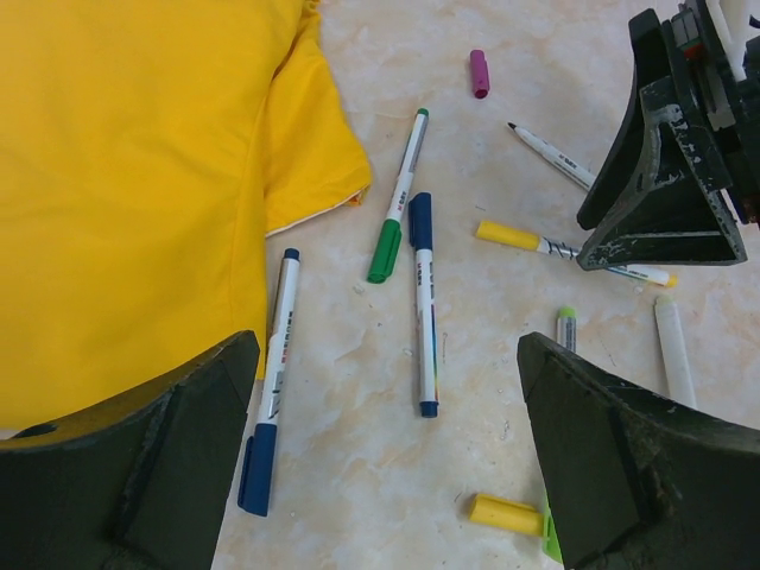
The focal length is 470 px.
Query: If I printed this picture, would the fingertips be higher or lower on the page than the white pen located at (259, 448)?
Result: Higher.
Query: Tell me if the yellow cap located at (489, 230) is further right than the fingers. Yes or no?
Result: Yes.
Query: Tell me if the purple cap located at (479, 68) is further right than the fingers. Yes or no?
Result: Yes.
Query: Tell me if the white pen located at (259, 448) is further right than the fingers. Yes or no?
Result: No.
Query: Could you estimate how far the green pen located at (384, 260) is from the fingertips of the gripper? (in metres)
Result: About 0.132 m.
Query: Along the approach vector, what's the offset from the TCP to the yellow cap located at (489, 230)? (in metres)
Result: About 0.139 m.
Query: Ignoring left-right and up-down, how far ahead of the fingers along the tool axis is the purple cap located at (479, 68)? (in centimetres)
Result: About 28.1 cm.
